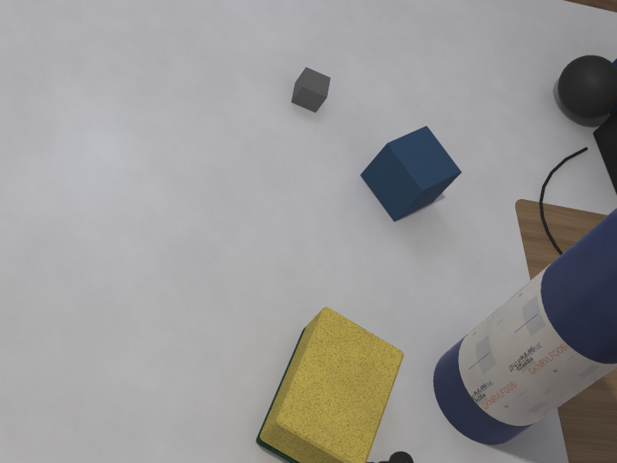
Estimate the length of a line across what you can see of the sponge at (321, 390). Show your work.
Physical size: about 8.0 cm
Endpoints: (283, 374), (382, 416)
Size in pixels = sqrt((382 - 283)^2 + (416 - 374)^2) = 108 px
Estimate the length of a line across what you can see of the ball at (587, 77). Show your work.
Physical size: about 6.1 cm
Endpoints: (587, 55), (587, 118)
Size in pixels = 118 - 55 = 63 px
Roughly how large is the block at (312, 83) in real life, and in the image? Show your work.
Physical size: about 3.2 cm
Endpoints: (303, 106), (318, 72)
Size in pixels = sqrt((318 - 303)^2 + (106 - 72)^2) = 37 px
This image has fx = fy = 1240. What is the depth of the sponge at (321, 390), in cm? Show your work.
Distance from the camera = focal length * physical size / size in pixels = 1240 * 8.0 / 108 = 91.9 cm
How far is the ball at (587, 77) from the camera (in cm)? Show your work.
Distance from the camera = focal length * physical size / size in pixels = 1240 * 6.1 / 63 = 120.1 cm
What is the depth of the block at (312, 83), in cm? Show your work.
Distance from the camera = focal length * physical size / size in pixels = 1240 * 3.2 / 37 = 107.2 cm
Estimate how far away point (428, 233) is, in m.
1.090
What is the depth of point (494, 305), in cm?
108.0
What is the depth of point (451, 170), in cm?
106.8
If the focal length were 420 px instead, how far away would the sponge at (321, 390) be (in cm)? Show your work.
Distance from the camera = focal length * physical size / size in pixels = 420 * 8.0 / 108 = 31.1 cm
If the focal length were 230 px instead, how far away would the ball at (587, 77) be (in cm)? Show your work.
Distance from the camera = focal length * physical size / size in pixels = 230 * 6.1 / 63 = 22.3 cm
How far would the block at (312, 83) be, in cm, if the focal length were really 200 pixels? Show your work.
Distance from the camera = focal length * physical size / size in pixels = 200 * 3.2 / 37 = 17.3 cm
